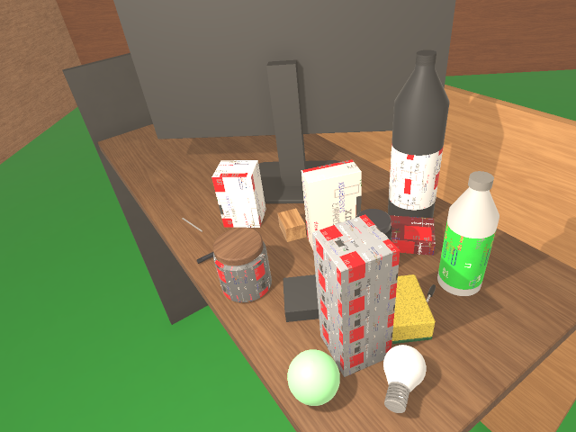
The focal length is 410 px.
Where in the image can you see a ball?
[313, 377]

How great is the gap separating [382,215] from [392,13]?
1.170 feet

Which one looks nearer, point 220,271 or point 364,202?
point 220,271

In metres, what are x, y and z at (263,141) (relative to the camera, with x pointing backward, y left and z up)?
(-1.136, 0.069, 0.207)

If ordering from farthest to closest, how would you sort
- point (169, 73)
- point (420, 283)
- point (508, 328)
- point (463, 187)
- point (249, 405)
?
point (249, 405), point (463, 187), point (169, 73), point (420, 283), point (508, 328)

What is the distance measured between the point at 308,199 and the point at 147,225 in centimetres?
95.5

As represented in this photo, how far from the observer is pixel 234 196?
789 millimetres

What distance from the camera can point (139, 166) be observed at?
3.575 feet

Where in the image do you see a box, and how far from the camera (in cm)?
(355,292), 45.8 cm

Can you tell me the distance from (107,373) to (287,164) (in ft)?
4.096

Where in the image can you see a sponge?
[411,312]

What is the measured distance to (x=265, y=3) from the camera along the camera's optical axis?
722 millimetres

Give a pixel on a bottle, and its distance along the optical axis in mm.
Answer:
[418, 140], 676 mm

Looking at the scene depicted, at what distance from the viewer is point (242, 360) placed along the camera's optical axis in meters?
1.592

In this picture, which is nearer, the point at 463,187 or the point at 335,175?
the point at 335,175

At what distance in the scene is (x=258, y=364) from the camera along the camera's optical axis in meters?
0.579

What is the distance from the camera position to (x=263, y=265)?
64.6 cm

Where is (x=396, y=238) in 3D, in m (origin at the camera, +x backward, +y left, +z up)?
(-0.720, -0.192, -0.039)

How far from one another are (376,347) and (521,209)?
1.804ft

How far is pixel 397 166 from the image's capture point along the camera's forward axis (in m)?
0.729

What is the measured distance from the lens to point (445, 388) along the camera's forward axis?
1.720 feet
